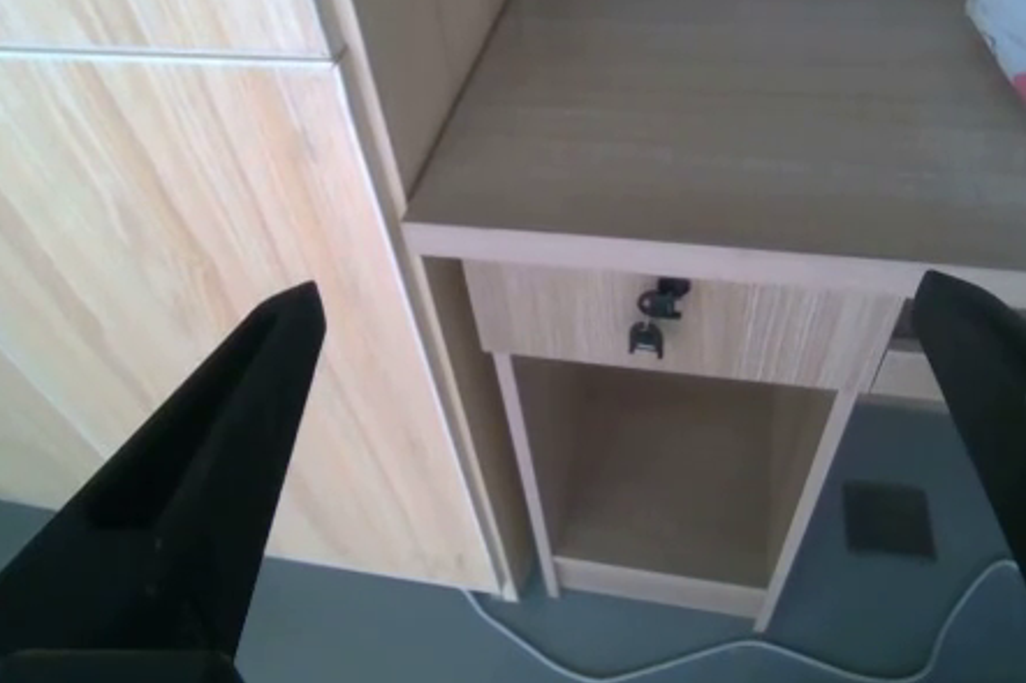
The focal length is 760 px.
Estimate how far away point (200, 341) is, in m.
0.624
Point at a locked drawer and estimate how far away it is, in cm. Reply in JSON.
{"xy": [753, 332], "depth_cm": 52.6}
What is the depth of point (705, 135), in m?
0.522
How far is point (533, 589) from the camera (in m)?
1.016
